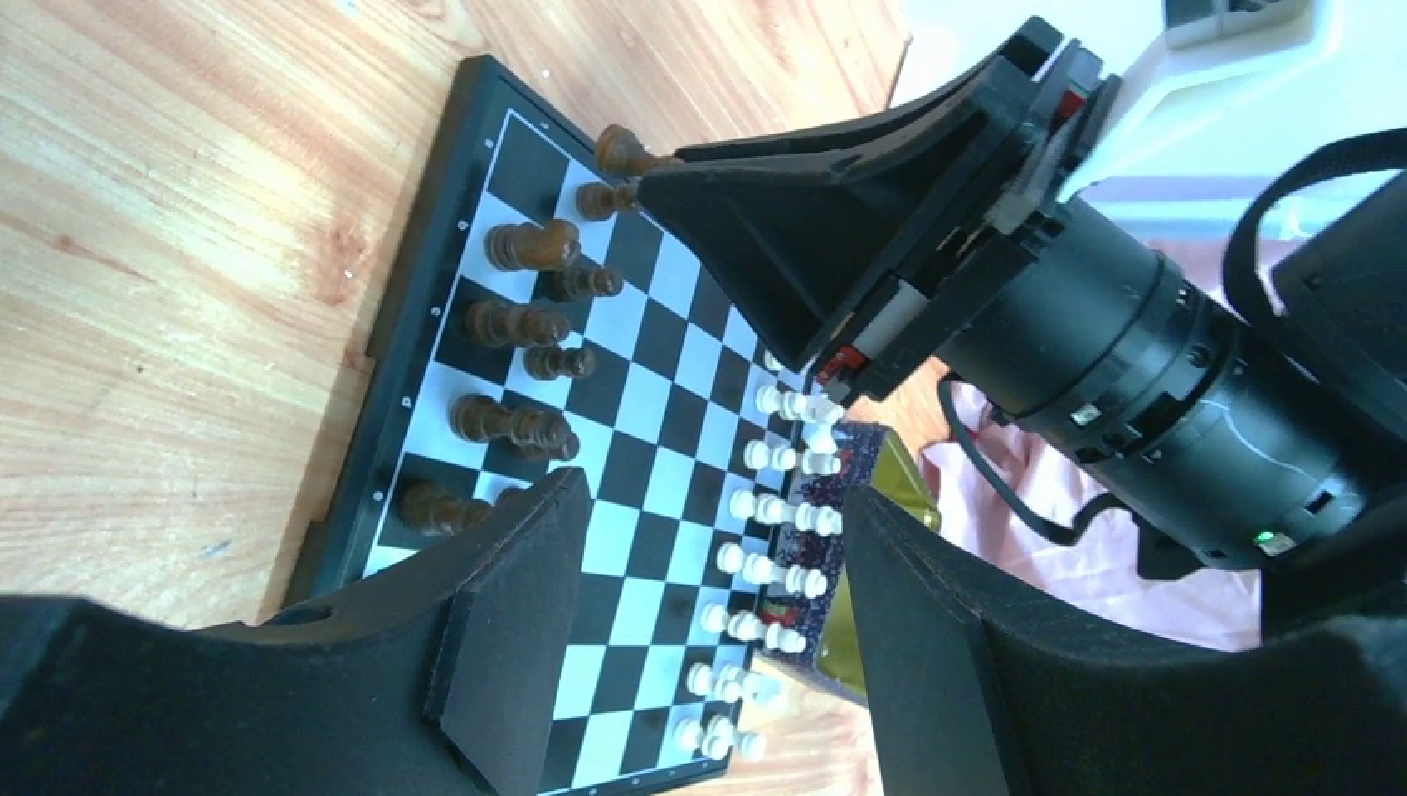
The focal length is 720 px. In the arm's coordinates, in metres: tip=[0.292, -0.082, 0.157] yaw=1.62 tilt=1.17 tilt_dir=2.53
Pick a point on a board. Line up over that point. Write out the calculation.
Board: at (666, 418)
Going straight down, the gripper lands at: (372, 444)
Error right in the image ≈ 0.146 m
Error up in the image ≈ 0.001 m
Image right, in the arm's axes = (cos(yaw), sin(yaw)) = (cos(1.62), sin(1.62)) = (-0.049, 0.999)
Image up, in the arm's axes = (-sin(yaw), cos(yaw)) = (-0.999, -0.049)
Move = error right · image right + error up · image up = 0.146 · (-0.049, 0.999) + 0.001 · (-0.999, -0.049) = (-0.008, 0.146) m
New position = tip + move = (0.292, -0.082) + (-0.008, 0.146) = (0.284, 0.064) m
Length of the move = √((-0.008)² + 0.146²) = 0.146 m
Already lined up (within 0.02 m)? 0.146 ≥ 0.02, so no
